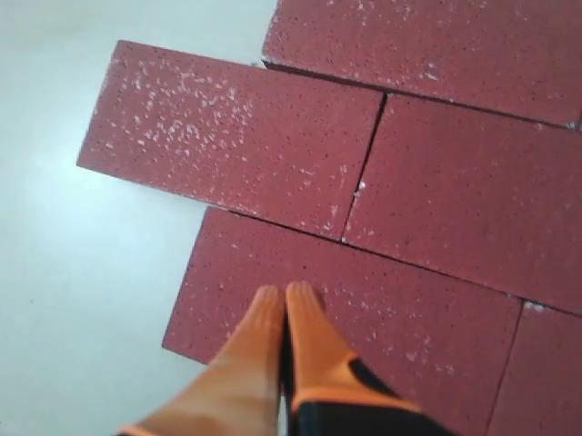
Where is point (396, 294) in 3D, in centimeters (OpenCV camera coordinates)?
(7.6, 6.8, 31.8)

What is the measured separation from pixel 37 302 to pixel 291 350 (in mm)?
426

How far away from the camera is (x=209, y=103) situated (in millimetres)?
368

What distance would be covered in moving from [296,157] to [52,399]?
322mm

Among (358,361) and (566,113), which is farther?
(566,113)

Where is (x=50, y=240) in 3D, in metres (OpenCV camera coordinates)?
(-0.234, 0.041, 0.443)

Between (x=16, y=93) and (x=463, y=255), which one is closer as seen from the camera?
(x=463, y=255)

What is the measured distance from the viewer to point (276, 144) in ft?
1.149

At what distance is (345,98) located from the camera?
34.2cm

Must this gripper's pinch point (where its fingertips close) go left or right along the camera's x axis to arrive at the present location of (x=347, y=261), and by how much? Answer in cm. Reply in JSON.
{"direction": "right", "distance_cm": 4.3}

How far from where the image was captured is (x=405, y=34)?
0.337 metres

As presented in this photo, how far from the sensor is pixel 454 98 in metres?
0.323

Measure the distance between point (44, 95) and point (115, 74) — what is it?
0.125 meters

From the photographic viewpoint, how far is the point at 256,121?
0.357 metres

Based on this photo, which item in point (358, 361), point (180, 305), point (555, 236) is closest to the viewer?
point (358, 361)

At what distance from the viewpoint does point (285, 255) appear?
1.112ft

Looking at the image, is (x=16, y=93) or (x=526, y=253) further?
(x=16, y=93)

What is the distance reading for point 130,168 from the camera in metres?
0.378

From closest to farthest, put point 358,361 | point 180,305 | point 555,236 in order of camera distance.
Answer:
point 358,361 → point 555,236 → point 180,305

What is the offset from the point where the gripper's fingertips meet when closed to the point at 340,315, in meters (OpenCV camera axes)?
(0.037, 0.053, 0.205)

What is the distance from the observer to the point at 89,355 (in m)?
0.415

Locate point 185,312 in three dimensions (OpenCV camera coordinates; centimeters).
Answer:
(-8.2, 8.9, 35.1)

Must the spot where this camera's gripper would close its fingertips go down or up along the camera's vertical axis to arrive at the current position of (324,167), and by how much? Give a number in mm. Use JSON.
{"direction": "up", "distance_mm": 56}

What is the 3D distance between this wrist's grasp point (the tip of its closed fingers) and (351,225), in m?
0.214

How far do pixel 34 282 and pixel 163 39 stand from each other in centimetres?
27.0

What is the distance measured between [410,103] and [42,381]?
1.351ft

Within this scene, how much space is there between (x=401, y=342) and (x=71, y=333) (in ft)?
0.992
